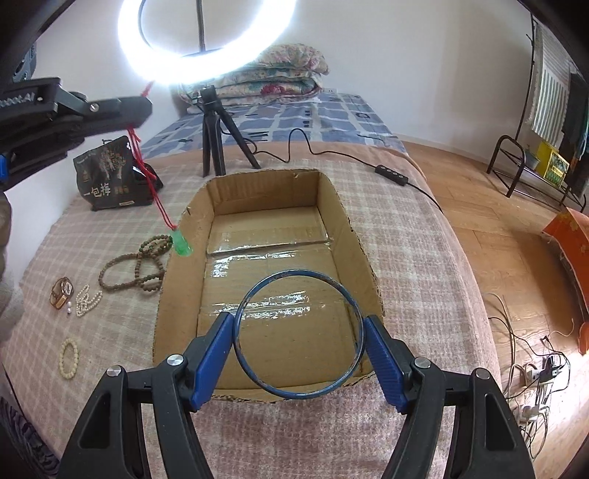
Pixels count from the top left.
The depth of the spot at pixel x=362, y=226 is 30.5 cm.
The estimated distance from the spot at pixel x=370, y=84 to the spot at pixel x=362, y=226 is 146.8 cm.
The actual distance between the spot at pixel x=314, y=318 and the spot at pixel x=467, y=307 is close to 18.9 cm.
